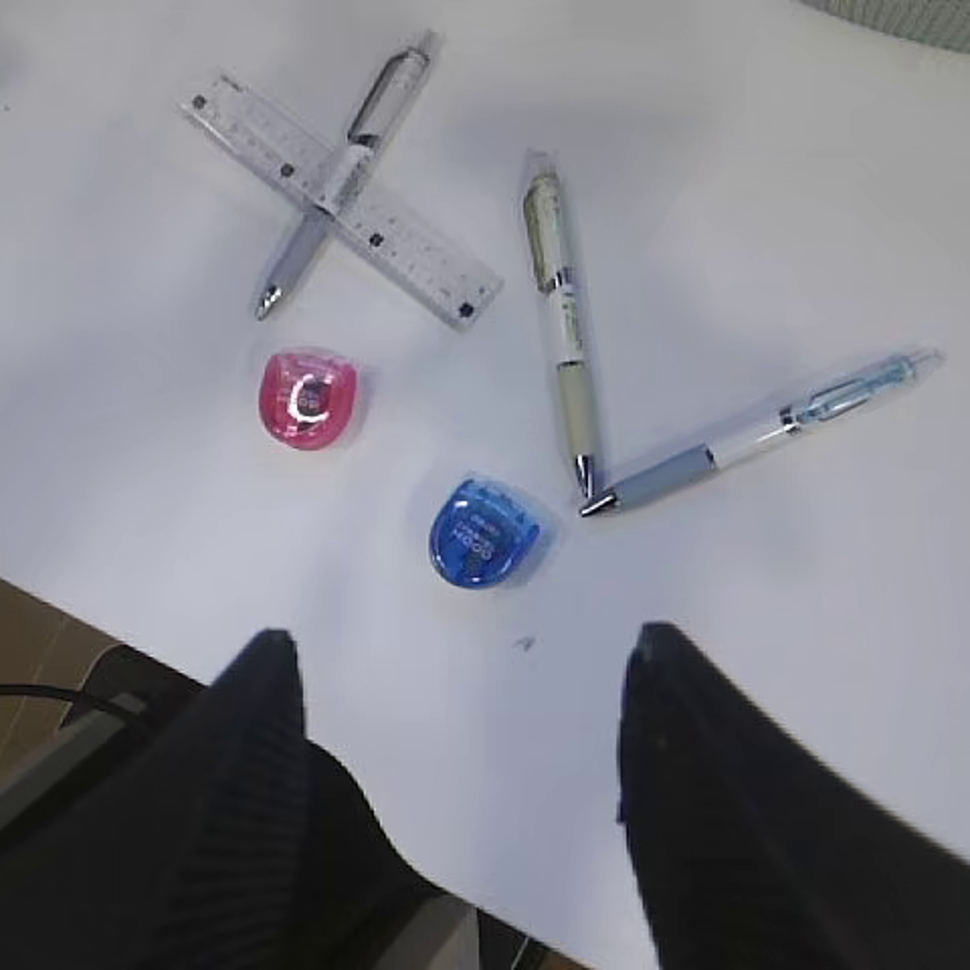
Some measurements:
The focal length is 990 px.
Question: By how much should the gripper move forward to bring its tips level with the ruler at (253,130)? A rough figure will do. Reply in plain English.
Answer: Close to 14 inches.

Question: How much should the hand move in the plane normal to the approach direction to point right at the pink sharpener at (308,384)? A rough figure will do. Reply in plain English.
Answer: Move the gripper 2 inches to the left and 3 inches down.

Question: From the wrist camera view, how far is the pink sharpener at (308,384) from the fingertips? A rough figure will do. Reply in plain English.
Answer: My estimate: 12 inches.

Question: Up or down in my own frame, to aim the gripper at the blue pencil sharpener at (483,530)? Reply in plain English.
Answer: Move the gripper down.

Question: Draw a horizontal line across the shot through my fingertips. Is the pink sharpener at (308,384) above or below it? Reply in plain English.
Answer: The pink sharpener at (308,384) appears above the fingertips in the shot.

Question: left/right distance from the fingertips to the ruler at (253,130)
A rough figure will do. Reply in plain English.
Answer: 3 inches to the left, approximately.

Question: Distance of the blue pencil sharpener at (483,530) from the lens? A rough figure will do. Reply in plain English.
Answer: Looks like 15 inches.

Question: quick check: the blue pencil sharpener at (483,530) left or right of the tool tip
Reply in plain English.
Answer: Easy: right.

